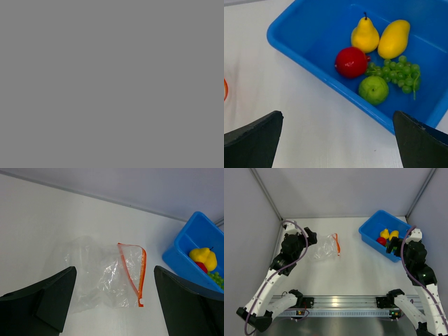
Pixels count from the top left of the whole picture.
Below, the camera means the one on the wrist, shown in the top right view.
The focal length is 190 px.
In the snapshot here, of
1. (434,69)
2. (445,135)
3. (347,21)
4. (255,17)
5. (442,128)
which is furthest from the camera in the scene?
(255,17)

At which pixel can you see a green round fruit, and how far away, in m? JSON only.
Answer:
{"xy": [374, 90], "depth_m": 0.390}

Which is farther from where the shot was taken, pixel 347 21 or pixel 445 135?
pixel 347 21

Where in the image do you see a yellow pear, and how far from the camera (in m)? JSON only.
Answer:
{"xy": [365, 34], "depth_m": 0.448}

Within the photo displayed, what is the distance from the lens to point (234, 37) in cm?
59.8

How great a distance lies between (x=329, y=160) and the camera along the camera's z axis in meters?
0.41

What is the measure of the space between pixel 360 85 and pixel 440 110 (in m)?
0.17

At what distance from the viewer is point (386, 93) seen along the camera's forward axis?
1.305 feet

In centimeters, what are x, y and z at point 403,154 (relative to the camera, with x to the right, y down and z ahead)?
(4.6, 4.8, 12.3)

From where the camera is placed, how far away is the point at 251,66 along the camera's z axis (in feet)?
1.78

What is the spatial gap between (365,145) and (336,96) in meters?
0.14

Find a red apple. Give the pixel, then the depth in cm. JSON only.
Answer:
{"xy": [351, 62], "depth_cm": 41.8}

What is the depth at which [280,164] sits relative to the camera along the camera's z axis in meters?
0.42

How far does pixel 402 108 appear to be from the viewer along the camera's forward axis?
1.417ft

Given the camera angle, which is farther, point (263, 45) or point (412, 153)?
point (263, 45)

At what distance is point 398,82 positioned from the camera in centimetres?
43.5

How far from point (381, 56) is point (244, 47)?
409mm

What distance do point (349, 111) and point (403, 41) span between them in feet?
0.70

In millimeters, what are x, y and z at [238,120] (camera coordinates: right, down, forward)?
(-251, 92, 484)

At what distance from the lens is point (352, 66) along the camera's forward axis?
41.9 cm

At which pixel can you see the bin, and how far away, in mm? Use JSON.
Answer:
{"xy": [308, 44], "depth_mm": 521}
